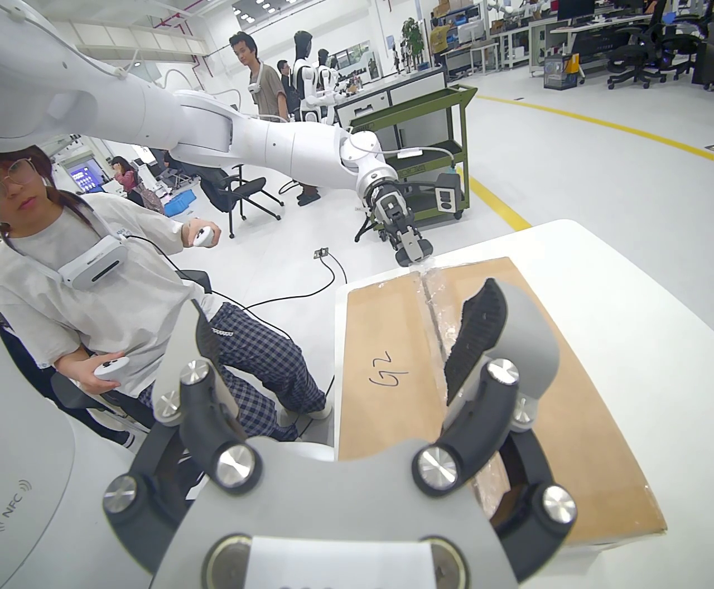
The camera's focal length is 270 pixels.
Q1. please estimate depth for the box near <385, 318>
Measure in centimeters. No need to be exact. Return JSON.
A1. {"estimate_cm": 37}

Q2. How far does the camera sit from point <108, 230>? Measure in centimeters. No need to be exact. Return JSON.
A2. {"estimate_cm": 67}

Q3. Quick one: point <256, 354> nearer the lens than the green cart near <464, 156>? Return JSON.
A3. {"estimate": true}

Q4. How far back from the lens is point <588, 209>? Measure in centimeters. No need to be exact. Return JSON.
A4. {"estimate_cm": 143}

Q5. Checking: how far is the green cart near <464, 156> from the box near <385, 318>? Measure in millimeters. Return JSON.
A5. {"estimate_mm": 1437}

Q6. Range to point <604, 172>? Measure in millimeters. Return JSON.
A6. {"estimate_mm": 1612}

